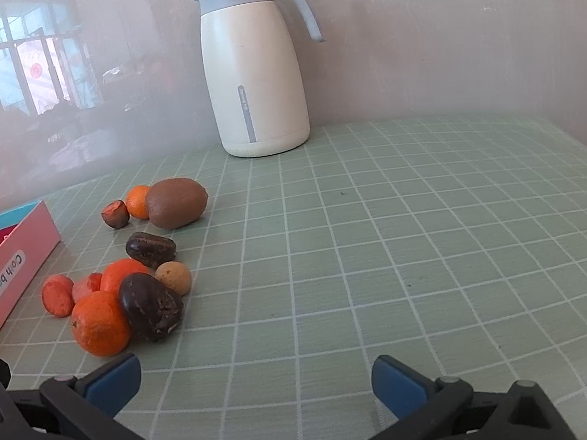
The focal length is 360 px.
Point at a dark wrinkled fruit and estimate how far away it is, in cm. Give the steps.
Position in the image: (152, 307)
Opposite edges: (120, 287), (175, 327)
Size in pixels = sqrt((175 - 120)**2 + (327 - 287)**2) = 68 px
Real size ~ 4.3 cm
Depth = focal length * real size / size in pixels = 360 * 4.3 / 68 = 22.8 cm
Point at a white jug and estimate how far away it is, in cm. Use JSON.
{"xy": [248, 51], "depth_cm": 38.2}
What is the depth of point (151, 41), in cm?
47.1
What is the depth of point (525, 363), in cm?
14.5
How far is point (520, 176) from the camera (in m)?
0.300
